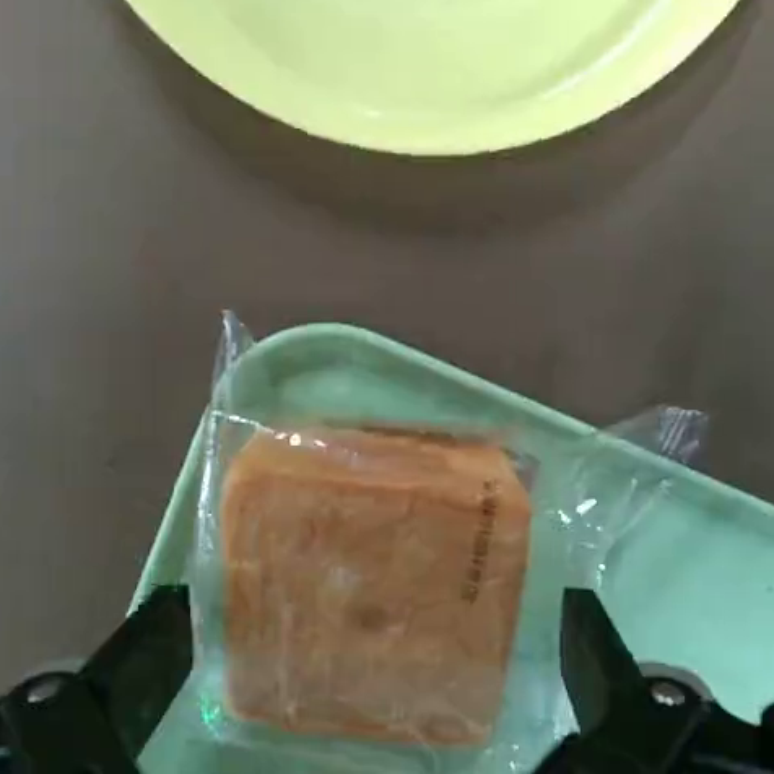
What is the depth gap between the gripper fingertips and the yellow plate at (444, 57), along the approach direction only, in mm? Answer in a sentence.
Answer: Measured along the approach axis, the fingertips are short of the yellow plate at (444, 57) by 24 millimetres.
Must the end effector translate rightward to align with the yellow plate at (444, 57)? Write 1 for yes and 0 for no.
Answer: 1
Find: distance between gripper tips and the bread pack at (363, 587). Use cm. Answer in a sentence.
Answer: The bread pack at (363, 587) sits 1.3 centimetres from the gripper's fingertips.
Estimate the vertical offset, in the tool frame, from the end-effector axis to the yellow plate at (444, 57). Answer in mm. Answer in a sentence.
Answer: The up/down offset of the yellow plate at (444, 57) from the tool axis, in the gripper's frame, is 135 millimetres up.
